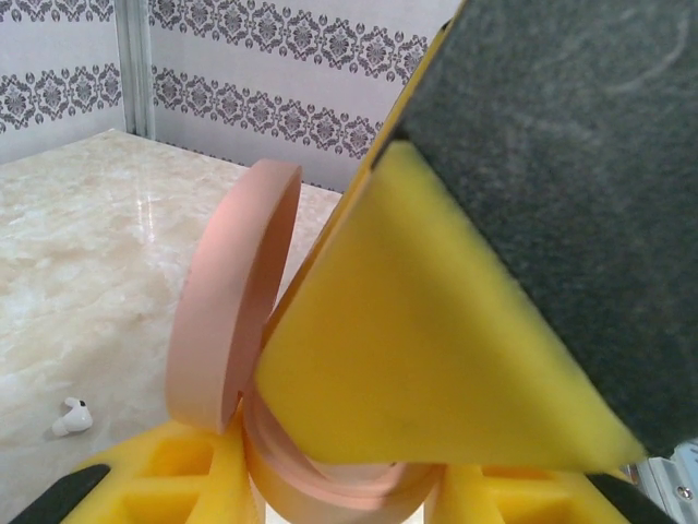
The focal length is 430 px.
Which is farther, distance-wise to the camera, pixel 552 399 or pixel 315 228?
pixel 315 228

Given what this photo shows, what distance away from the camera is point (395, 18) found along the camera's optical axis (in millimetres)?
615

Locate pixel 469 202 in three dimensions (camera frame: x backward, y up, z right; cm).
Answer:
(-3.4, 0.5, 1.0)

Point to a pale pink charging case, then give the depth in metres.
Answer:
(327,500), 0.065 metres

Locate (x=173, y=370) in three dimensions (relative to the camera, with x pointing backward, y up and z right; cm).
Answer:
(-6.2, -1.5, -2.4)

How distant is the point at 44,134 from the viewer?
63.7 cm

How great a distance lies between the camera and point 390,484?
0.219 feet

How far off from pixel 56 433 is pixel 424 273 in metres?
0.33

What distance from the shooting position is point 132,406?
31.0 centimetres

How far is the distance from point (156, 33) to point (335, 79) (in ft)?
1.07

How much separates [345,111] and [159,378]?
52.2 cm

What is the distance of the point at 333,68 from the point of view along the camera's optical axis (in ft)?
2.21

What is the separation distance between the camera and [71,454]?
27.4 centimetres

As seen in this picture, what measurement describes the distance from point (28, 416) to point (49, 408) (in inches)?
0.47

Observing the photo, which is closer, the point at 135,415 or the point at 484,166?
the point at 484,166

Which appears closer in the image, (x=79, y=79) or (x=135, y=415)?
(x=135, y=415)

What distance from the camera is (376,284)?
0.129 feet

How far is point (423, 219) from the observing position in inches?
1.36
